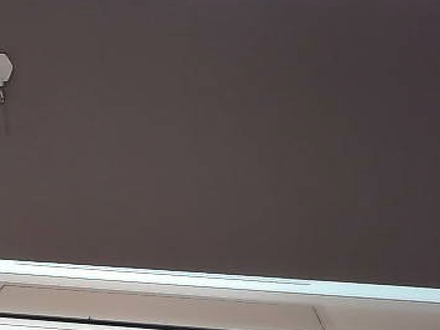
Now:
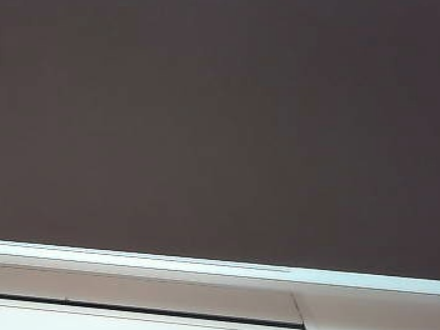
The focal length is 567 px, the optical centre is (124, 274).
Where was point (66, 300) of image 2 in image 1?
[90, 319]
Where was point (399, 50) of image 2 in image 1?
[413, 64]
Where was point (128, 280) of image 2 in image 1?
[148, 297]
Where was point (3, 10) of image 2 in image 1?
[21, 37]
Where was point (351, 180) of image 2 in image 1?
[369, 192]
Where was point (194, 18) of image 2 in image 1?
[208, 38]
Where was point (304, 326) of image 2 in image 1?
out of view
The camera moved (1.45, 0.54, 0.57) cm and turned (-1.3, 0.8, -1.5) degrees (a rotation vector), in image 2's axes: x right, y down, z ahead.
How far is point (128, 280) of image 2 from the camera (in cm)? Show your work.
Match in image 1: (148, 297)
Lens distortion: small
Without the rotation = (148, 297) rotated by (1.3, -0.8, 1.5) degrees = (140, 285)
Disparity in x = 140 - 128 = 12 px
Pixels from centre = 140 - 124 = 16 px
Depth = (focal length × move right - pixels from centre × move ahead) / disparity = (567 × 1.45 - 16 × 0.57) / 12 = (822.15 - 9.12) / 12 = 813.03 / 12 = 67.8 cm
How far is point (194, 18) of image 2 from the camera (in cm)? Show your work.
Match in image 1: (208, 38)
Lens distortion: small
Without the rotation = (208, 38) rotated by (1.3, -0.8, 1.5) degrees = (207, 25)
Disparity in x = 207 - 194 = 13 px
Pixels from centre = 207 - 124 = 83 px
Depth = (focal length × move right - pixels from centre × move ahead) / disparity = (567 × 1.45 - 83 × 0.57) / 13 = (822.15 - 47.31) / 13 = 774.84 / 13 = 59.6 cm
